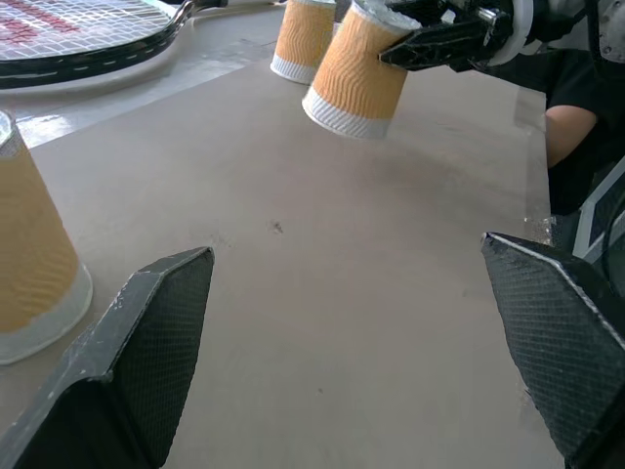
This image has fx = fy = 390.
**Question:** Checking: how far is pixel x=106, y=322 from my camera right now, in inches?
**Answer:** 2.5 in

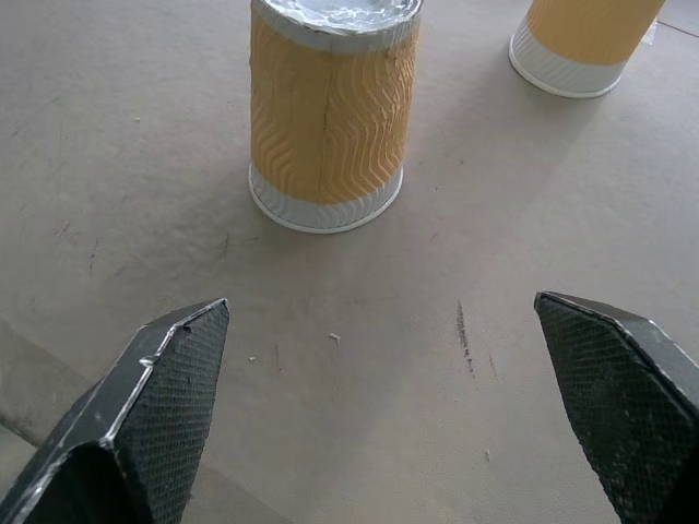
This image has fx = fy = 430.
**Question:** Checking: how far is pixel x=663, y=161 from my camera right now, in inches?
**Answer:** 8.7 in

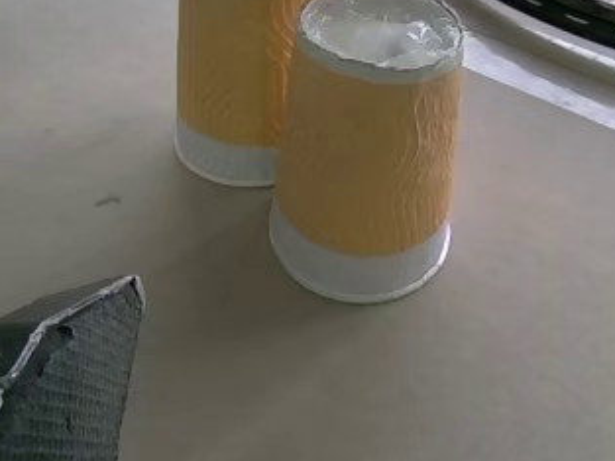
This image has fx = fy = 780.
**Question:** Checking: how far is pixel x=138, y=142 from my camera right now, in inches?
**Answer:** 12.7 in

